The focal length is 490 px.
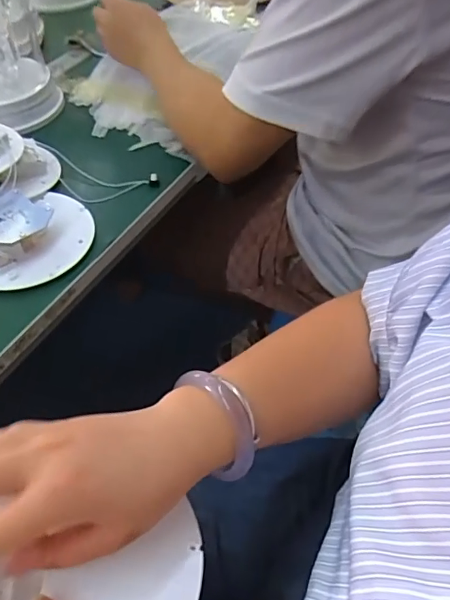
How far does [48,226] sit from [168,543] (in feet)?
1.166

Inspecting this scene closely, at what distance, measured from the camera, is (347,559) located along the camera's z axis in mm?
240

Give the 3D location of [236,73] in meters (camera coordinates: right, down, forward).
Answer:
(0.008, -0.218, 0.517)

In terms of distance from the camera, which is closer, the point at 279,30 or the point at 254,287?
the point at 279,30

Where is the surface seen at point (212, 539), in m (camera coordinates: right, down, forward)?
(-0.013, 0.224, 0.435)

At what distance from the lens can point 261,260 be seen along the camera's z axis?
2.472 ft

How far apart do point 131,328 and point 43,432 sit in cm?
84.0

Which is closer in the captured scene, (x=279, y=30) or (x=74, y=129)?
(x=279, y=30)

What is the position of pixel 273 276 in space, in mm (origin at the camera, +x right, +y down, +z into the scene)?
(68, -29, 747)

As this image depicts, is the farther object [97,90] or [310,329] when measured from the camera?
[97,90]

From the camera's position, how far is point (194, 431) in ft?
0.895

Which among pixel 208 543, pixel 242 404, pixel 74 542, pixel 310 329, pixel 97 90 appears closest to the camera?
pixel 74 542

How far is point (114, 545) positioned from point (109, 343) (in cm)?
85.3

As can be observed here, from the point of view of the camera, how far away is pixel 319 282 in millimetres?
722

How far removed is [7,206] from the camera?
19.47 inches

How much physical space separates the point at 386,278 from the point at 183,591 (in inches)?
9.21

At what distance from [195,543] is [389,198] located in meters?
0.484

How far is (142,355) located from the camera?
1100 millimetres

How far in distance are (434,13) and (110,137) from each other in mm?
373

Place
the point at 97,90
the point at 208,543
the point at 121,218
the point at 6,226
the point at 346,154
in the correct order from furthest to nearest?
the point at 97,90
the point at 346,154
the point at 121,218
the point at 6,226
the point at 208,543

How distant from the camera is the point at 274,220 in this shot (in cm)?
74.5

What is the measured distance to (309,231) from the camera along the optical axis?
2.312 ft

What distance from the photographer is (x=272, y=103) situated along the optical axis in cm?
49.9
